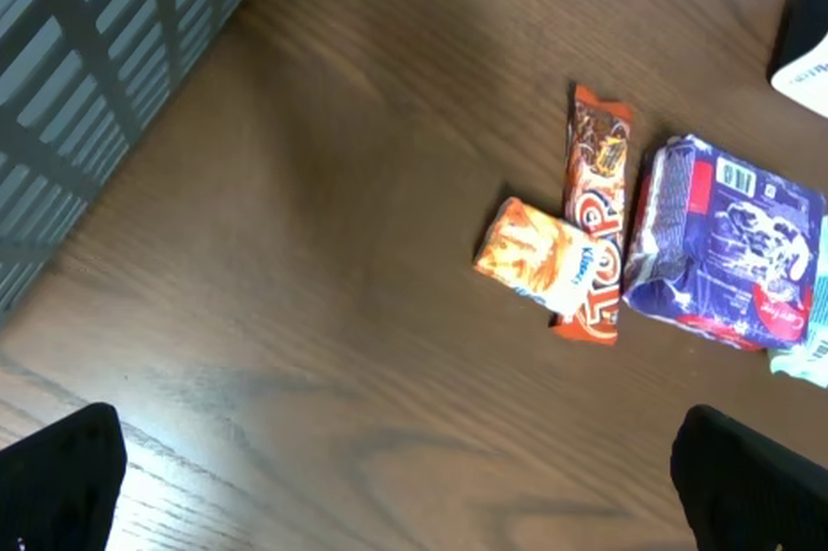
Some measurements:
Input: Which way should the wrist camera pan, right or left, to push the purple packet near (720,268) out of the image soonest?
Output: left
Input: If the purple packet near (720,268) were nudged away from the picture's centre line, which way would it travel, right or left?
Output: right
